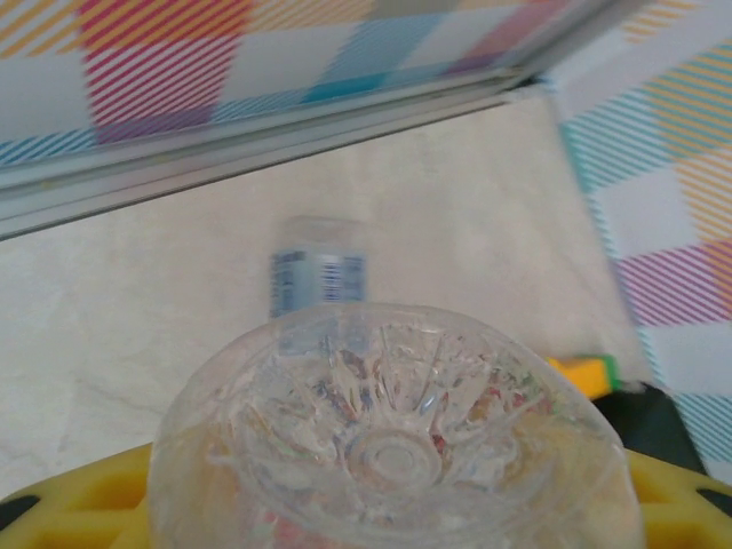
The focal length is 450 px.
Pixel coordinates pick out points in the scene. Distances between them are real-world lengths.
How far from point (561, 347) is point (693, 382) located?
0.654 ft

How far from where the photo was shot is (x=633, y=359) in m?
0.520

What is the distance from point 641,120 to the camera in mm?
463

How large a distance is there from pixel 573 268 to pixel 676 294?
0.417 ft

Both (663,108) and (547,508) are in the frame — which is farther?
(663,108)

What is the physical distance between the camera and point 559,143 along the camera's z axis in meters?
0.507

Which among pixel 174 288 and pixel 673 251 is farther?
pixel 673 251

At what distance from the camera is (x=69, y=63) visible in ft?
0.736

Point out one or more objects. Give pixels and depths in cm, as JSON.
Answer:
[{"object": "blue label", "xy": [318, 269], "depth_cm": 28.1}]

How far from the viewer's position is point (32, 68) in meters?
0.217

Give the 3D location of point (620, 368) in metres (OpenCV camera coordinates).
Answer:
(0.288, 0.102, 0.491)

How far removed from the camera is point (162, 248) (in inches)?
11.65

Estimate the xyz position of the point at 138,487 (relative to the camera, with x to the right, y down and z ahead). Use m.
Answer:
(-0.035, 0.033, 0.070)

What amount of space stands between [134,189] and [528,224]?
0.361m

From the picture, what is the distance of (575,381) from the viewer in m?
0.410

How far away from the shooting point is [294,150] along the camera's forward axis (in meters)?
0.360

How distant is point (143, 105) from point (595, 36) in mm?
445

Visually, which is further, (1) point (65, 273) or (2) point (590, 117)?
(2) point (590, 117)
